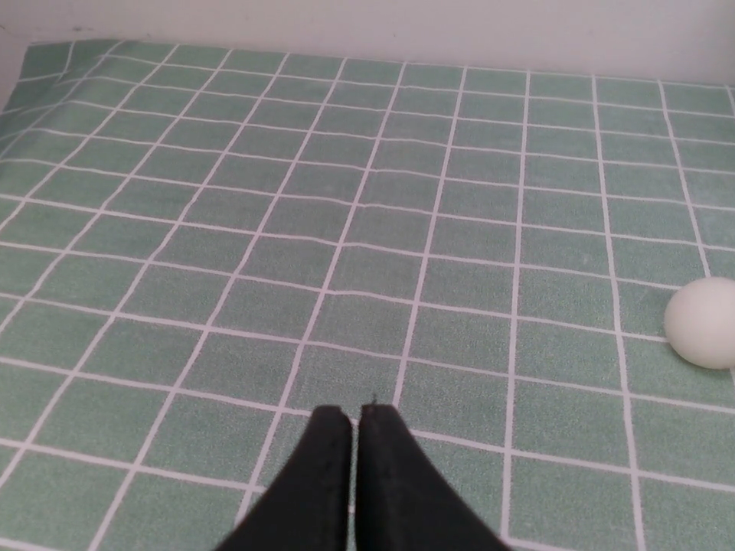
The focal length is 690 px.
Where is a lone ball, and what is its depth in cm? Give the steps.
Location: (716, 322)
Edges: (715, 277), (715, 369)
Apparent size = 369 - 277 = 92 px
Physical size ≈ 3.8 cm
Distance from the camera = focal length × physical size / apparent size = 690 × 3.8 / 92 = 28.5 cm
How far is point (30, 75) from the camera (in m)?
0.537
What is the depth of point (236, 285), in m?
0.335
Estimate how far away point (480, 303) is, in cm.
32.5
